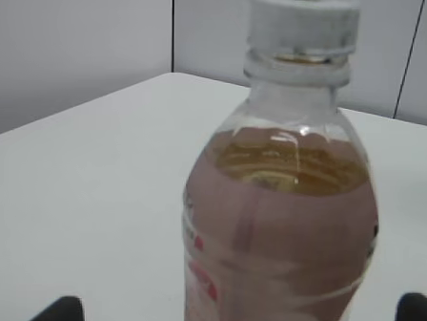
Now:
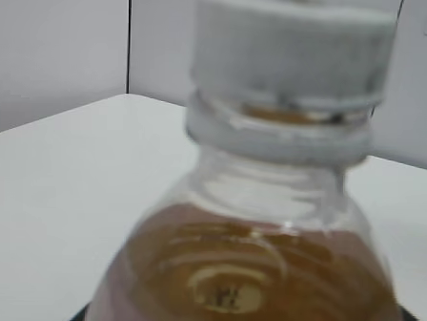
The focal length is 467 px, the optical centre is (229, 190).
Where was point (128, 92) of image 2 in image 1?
[173, 71]
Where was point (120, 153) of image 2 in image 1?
[171, 124]
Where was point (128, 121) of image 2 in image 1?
[175, 97]
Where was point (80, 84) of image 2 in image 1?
[131, 65]
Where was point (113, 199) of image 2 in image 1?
[168, 162]
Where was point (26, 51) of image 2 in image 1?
[85, 36]
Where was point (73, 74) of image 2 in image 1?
[125, 56]
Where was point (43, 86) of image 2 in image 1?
[100, 68]
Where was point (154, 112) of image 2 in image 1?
[199, 88]
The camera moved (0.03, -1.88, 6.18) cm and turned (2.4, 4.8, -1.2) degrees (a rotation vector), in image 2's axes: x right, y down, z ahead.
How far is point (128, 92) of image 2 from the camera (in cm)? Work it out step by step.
In image 1: (173, 71)
Lens distortion: small
With the camera's turn undone = (173, 71) rotated by (-2.4, -4.8, 1.2) degrees = (136, 89)
Disparity in x = 136 - 128 = 8 px, too small to triangulate
Depth by eye ≈ 76.3 cm
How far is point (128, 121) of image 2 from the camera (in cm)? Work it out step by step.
In image 1: (175, 97)
Lens distortion: small
With the camera's turn undone = (175, 97) rotated by (-2.4, -4.8, 1.2) degrees = (137, 115)
Disparity in x = 137 - 128 = 9 px, too small to triangulate
Depth by eye ≈ 62.4 cm
